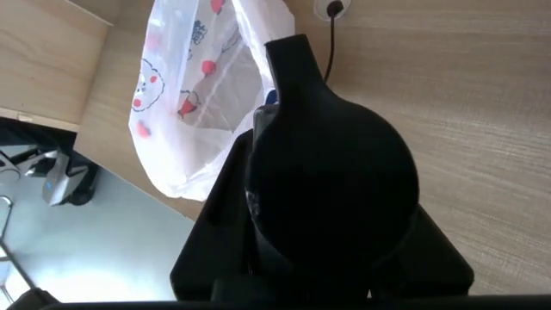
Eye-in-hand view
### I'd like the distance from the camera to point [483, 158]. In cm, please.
about 29cm

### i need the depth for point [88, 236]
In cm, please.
about 179cm

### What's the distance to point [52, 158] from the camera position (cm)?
about 169cm

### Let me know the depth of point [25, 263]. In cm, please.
about 210cm

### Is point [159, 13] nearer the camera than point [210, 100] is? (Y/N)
Y

